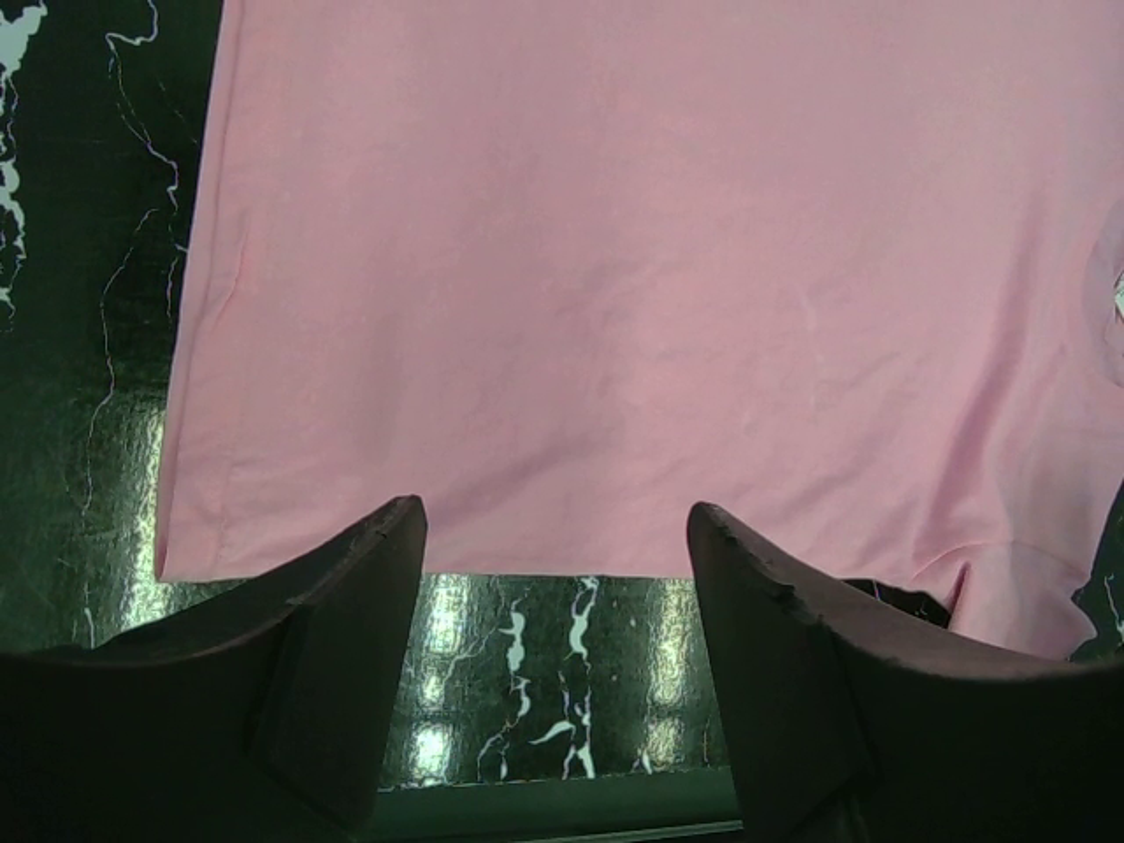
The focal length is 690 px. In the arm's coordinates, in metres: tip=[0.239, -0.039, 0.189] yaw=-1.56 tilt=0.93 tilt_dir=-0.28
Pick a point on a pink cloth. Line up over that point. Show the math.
Pink cloth: pixel (571, 271)
Going straight down, the gripper lands at: (418, 472)
Error right in the image: about 0.074 m
Error up in the image: about 0.100 m
Image right, in the arm's axes = (cos(yaw), sin(yaw)) = (cos(-1.56), sin(-1.56)) = (0.011, -1.000)
Image up, in the arm's axes = (-sin(yaw), cos(yaw)) = (1.000, 0.011)
Move = error right * image right + error up * image up = 0.074 * (0.011, -1.000) + 0.100 * (1.000, 0.011) = (0.101, -0.073) m
Goal = tip + move = (0.239, -0.039) + (0.101, -0.073) = (0.340, -0.112) m
Length of the move = sqrt(0.101^2 + (-0.073)^2) = 0.125 m
Lined up to begin with (within 0.02 m)? 0.125 >= 0.02, so no
